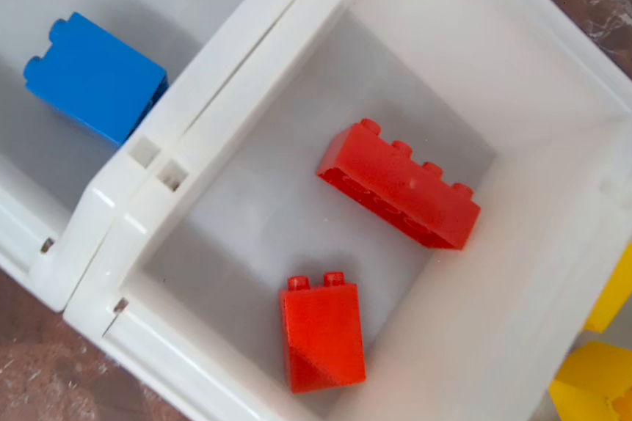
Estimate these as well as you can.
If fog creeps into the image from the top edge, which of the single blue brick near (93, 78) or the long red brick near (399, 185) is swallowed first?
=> the single blue brick
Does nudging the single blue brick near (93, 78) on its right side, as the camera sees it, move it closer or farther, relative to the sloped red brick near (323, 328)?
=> farther
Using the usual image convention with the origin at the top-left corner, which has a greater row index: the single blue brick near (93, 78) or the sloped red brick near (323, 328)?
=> the sloped red brick
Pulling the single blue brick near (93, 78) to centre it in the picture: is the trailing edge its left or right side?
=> left
